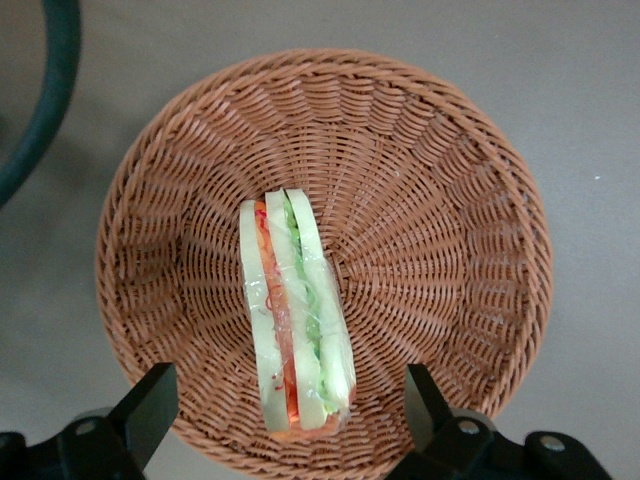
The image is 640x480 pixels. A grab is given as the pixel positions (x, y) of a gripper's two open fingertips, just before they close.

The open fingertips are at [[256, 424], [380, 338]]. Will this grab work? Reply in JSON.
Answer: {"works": true}

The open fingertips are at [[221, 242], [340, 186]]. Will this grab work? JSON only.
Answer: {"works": false, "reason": "slips"}

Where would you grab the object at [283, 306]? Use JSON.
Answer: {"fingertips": [[228, 363], [387, 353]]}

